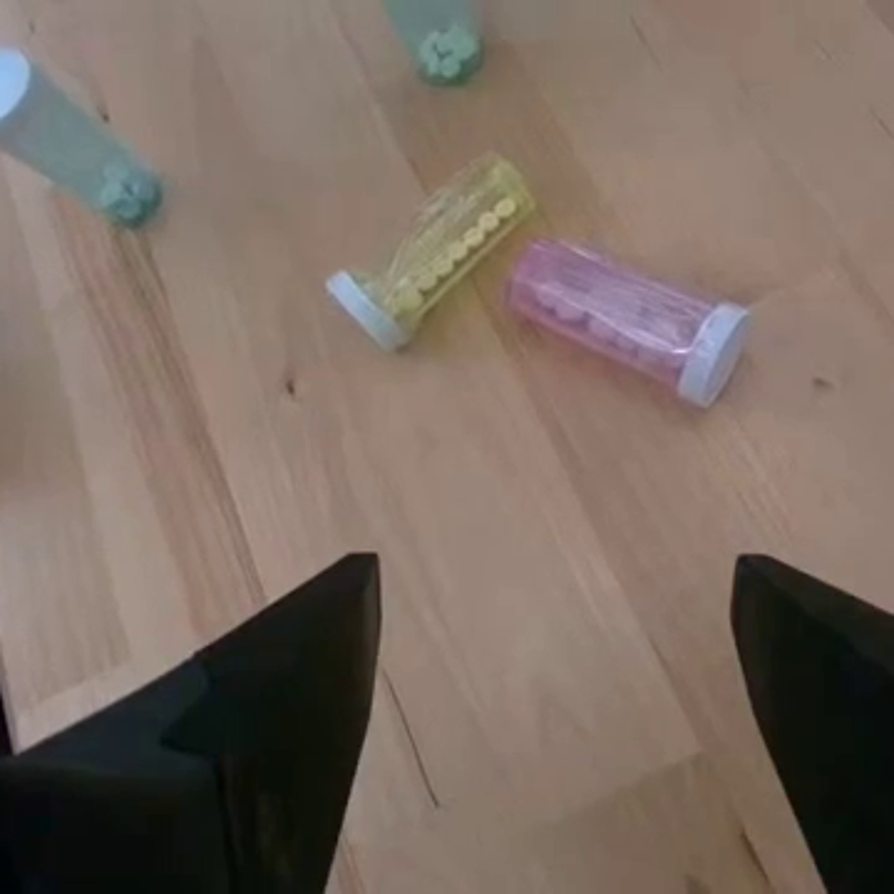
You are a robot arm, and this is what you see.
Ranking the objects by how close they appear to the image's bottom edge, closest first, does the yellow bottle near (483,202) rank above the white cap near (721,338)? no
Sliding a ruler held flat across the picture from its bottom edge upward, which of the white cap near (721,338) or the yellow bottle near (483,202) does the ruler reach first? the white cap
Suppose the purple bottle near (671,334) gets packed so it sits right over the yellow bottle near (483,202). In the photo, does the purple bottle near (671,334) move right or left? left
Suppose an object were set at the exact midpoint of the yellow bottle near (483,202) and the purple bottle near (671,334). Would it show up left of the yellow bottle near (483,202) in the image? no
